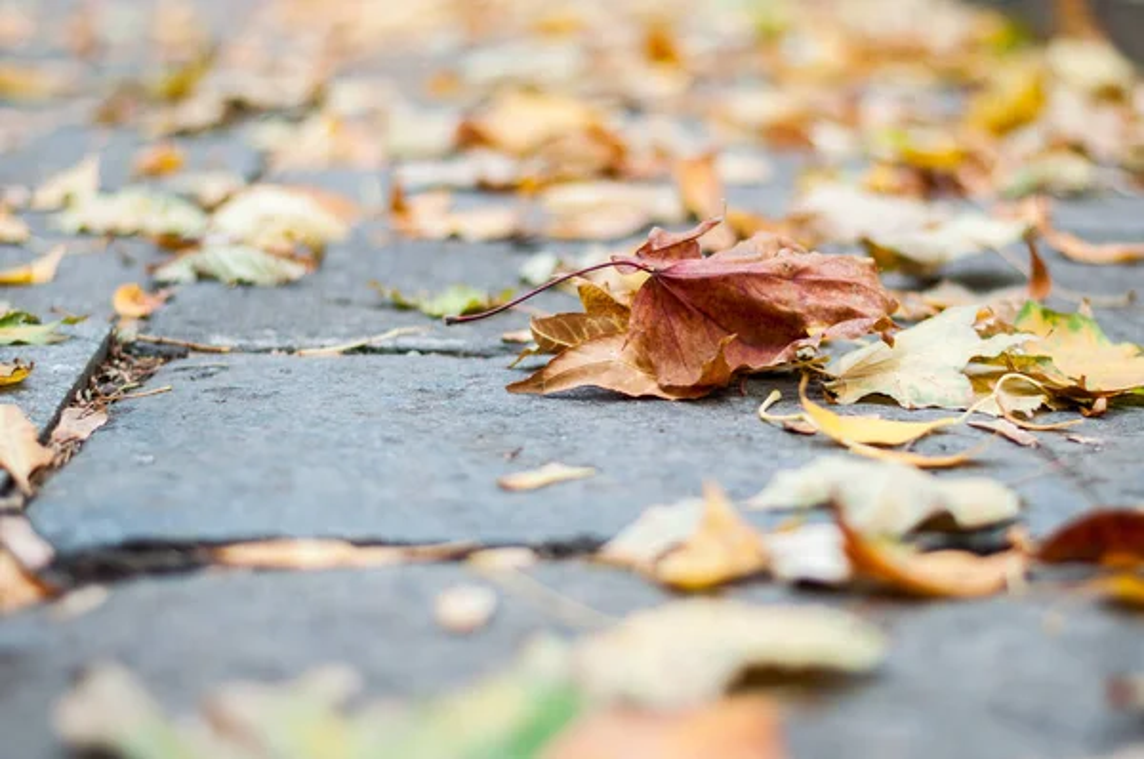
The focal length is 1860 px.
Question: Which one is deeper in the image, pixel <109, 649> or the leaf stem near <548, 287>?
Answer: the leaf stem near <548, 287>

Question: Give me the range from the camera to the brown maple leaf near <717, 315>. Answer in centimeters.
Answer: ~47.1 cm

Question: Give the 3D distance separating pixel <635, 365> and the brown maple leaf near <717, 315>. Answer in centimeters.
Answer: ~2.5 cm

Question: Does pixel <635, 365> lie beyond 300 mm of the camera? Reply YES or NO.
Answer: YES

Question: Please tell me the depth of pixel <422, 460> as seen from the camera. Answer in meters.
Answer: ~0.429 m

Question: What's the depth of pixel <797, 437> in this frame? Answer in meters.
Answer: ~0.448 m

